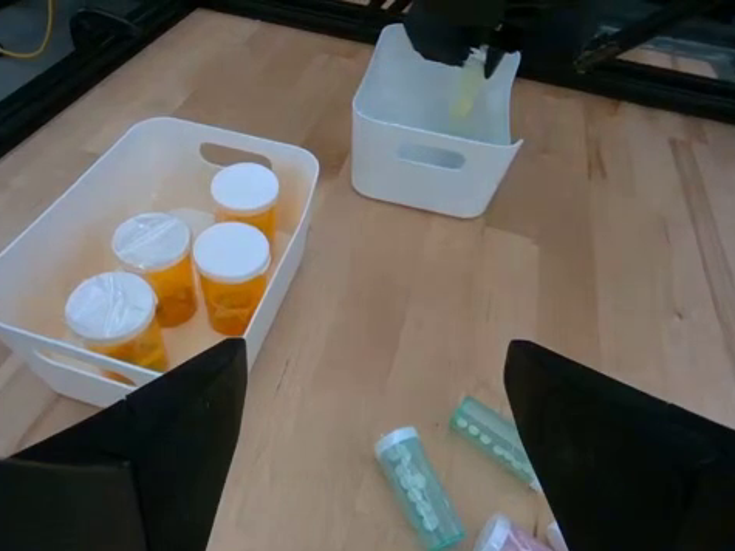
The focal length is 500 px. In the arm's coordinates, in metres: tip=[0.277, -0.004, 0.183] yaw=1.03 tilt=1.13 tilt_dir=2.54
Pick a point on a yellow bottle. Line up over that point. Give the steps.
Yellow bottle: pixel (150, 239)
Going straight down, the gripper lands: below the picture
Offset right in the picture ≈ -0.105 m
Offset up in the picture ≈ 0.168 m
Picture right, in the arm's axes = (cos(yaw), sin(yaw)) = (cos(1.03), sin(1.03)) = (0.515, 0.857)
Picture up, in the arm's axes = (-sin(yaw), cos(yaw)) = (-0.857, 0.515)
Move = offset right × picture right + offset up × picture up = -0.105 × (0.515, 0.857) + 0.168 × (-0.857, 0.515) = (-0.198, -0.003) m
Goal = tip + move = (0.277, -0.004) + (-0.198, -0.003) = (0.079, -0.007) m
Length of the move = √((-0.198)² + (-0.003)²) = 0.198 m
Lined up already (within 0.02 m)? 0.198 ≥ 0.02, so no
